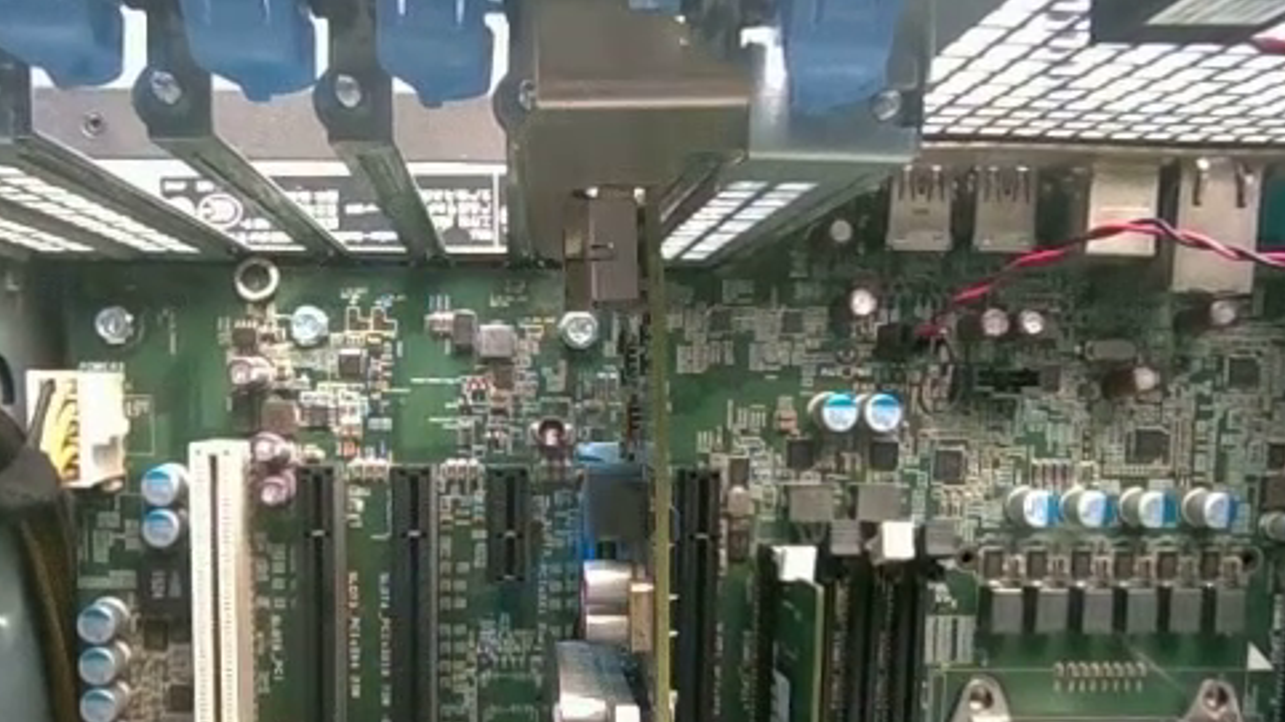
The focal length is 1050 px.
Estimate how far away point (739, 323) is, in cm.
22.9
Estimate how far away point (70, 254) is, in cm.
21.3
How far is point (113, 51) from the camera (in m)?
0.110
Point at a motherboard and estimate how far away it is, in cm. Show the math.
Location: (982, 531)
Edges: (85, 547), (1280, 615)
Span in the image = √((1280 - 85)² + (615 - 547)²) = 1197 px
True span ≈ 27.1 cm
Distance from the camera = focal length × true span / span in the image = 1050 × 27.1 / 1197 = 23.8 cm
